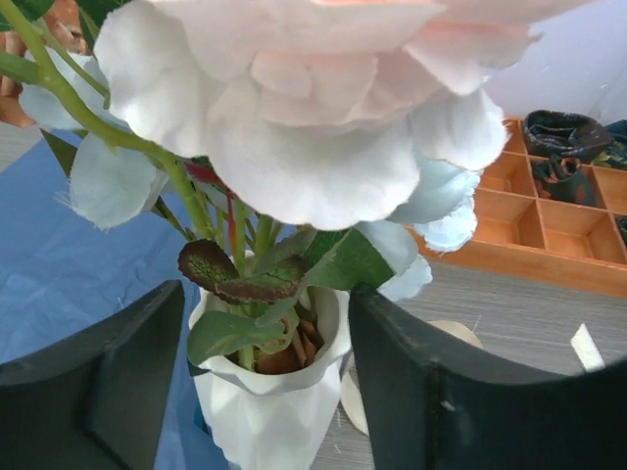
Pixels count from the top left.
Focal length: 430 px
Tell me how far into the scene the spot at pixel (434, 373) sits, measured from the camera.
Looks like 7.4 centimeters.
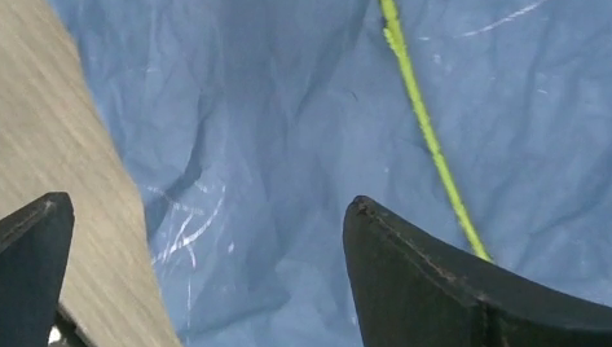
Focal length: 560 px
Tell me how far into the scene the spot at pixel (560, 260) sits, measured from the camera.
Looks like 29.3 centimeters.
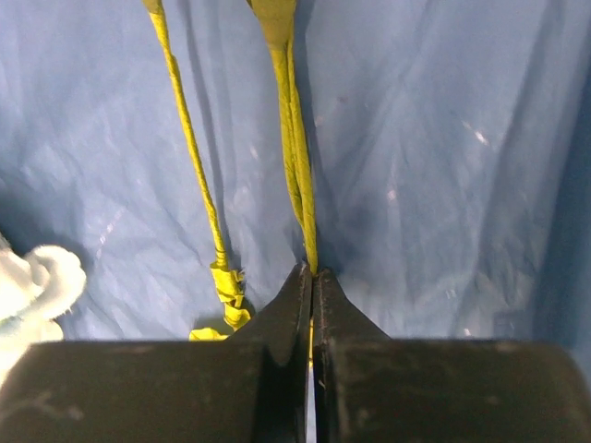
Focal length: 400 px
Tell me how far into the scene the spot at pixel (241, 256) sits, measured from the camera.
Looks like 14.7 centimeters.
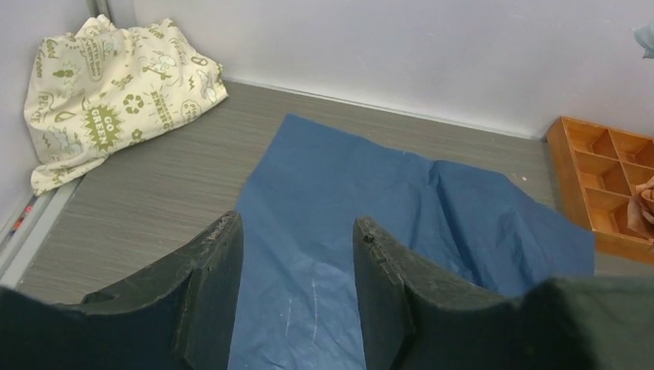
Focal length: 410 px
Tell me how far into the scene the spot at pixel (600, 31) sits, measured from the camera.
Looks like 66.0 centimeters.
